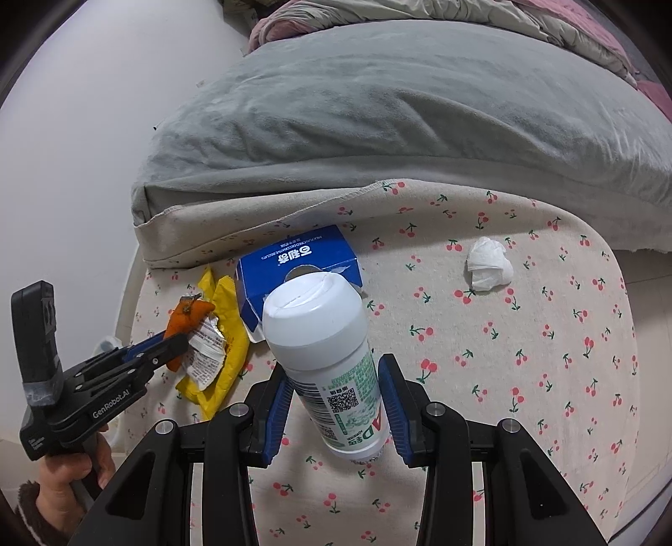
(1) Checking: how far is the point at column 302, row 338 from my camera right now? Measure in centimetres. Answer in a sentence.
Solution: Relative to the camera, the point at column 302, row 338 sits at a depth of 7.8 centimetres.
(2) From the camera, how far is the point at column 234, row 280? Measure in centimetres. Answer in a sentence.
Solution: From the lens, the point at column 234, row 280 is about 24.4 centimetres away.
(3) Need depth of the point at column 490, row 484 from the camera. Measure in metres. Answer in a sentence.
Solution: The z-distance from the camera to the point at column 490, row 484 is 0.050 metres.
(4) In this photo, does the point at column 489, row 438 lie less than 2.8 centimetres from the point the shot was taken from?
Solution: No
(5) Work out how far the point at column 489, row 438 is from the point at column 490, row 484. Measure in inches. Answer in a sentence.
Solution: A string stretched from the point at column 489, row 438 to the point at column 490, row 484 would measure 0.6 inches.
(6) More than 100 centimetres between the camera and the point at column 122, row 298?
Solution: No
